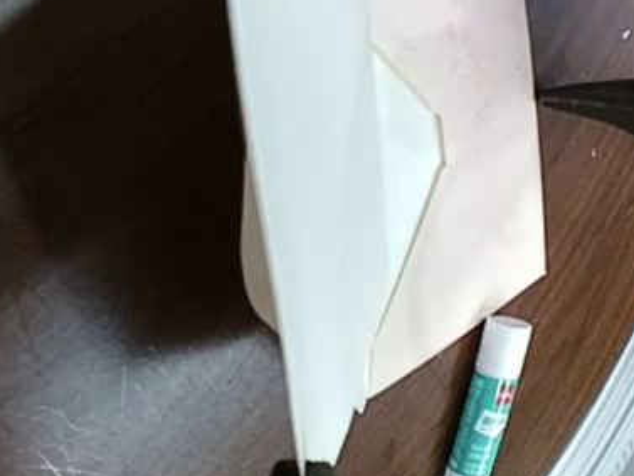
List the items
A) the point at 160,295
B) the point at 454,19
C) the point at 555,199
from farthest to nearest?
the point at 555,199 > the point at 454,19 > the point at 160,295

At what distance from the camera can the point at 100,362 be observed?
139 mm

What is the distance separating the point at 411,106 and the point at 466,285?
0.253 feet

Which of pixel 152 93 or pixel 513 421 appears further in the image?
pixel 513 421

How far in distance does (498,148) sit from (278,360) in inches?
4.69

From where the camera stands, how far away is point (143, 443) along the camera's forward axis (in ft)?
0.494

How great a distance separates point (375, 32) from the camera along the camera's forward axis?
168 mm

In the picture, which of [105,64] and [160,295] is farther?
[160,295]

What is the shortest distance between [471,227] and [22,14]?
170 mm

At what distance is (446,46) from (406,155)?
0.043 m

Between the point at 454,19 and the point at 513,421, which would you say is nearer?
the point at 454,19

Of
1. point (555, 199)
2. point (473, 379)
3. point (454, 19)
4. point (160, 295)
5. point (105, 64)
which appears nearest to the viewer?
point (105, 64)

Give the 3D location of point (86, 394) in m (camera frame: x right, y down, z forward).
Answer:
(-0.060, 0.042, 0.138)

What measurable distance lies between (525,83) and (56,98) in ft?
0.595

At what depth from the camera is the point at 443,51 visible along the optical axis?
0.614 ft

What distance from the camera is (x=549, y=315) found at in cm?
26.4

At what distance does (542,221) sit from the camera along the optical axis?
244 mm

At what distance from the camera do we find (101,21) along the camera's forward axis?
121 mm

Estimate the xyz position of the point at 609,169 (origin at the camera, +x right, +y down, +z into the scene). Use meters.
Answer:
(0.159, -0.035, 0.278)

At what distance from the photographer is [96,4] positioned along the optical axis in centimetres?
11.9

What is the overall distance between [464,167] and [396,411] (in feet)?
0.314

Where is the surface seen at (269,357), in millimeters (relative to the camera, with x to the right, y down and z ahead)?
(-14, 36, 170)

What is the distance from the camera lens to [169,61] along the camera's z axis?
0.133m
